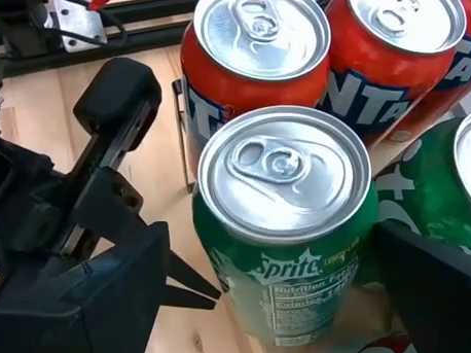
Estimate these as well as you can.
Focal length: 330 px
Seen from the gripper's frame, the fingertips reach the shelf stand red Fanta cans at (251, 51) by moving 1.0 cm left, 5.8 cm up and 4.0 cm forward.
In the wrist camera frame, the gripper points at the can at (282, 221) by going up.
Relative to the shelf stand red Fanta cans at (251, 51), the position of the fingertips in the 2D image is lower.
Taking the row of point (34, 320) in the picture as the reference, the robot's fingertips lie above it.
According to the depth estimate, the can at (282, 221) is 9.1 cm from the camera.
